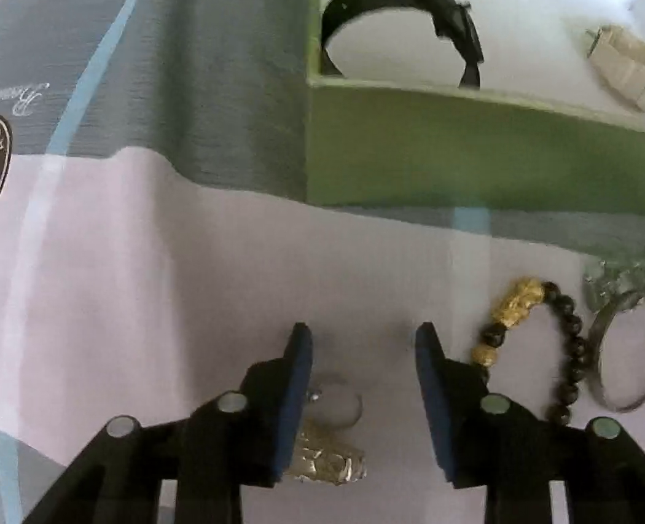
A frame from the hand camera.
### i need the depth for point (445, 111)
I need it in m.
0.079

### When you look at this photo, can you tell me which of the two, point (425, 379) or point (461, 218), is positioned farther away from the camera that took it?
point (461, 218)

### Tell me how far into the scene point (398, 191) sits, measured from the camera. I need it in m.
0.128

### How far do you reckon point (461, 218) is from point (379, 152) (m)?
0.059

### Not the pixel distance, the real one: how far is point (445, 111) from point (58, 250) (m)?
0.155

